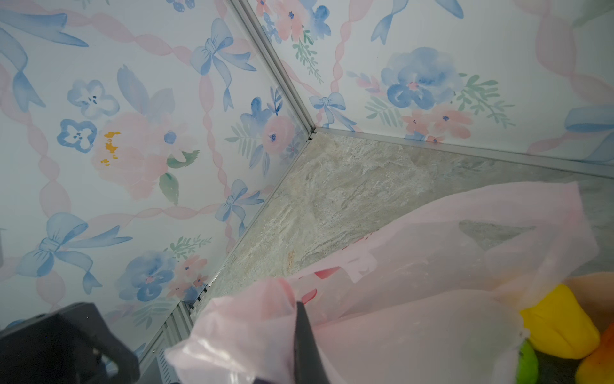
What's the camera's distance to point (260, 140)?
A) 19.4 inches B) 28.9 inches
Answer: B) 28.9 inches
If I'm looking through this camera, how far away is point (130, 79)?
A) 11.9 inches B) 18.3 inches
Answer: B) 18.3 inches
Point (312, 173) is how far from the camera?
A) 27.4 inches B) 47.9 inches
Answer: A) 27.4 inches
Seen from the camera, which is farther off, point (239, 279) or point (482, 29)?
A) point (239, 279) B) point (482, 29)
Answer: A) point (239, 279)
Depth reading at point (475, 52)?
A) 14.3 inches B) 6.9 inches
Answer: A) 14.3 inches
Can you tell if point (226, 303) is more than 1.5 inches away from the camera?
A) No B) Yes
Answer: B) Yes
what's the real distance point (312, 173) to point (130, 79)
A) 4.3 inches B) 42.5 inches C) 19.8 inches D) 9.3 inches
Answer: C) 19.8 inches
